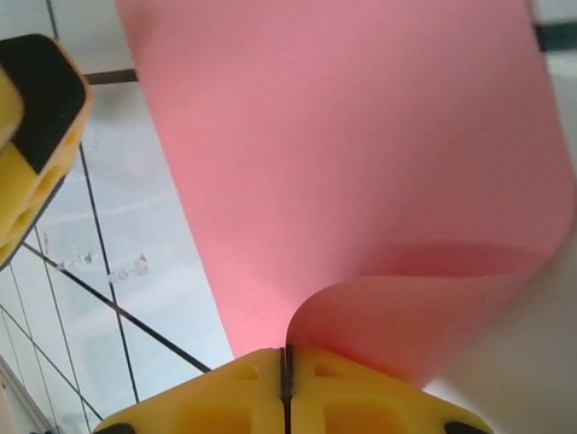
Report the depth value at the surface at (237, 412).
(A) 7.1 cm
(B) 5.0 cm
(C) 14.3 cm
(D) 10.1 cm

A

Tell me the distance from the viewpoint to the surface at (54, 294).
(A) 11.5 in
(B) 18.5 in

A

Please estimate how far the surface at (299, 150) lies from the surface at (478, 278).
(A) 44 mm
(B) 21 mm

A

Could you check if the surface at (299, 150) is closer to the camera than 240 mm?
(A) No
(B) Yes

B

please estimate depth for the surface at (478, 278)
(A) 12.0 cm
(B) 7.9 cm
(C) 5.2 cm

B

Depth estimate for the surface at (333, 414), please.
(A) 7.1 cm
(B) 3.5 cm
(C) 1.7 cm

A

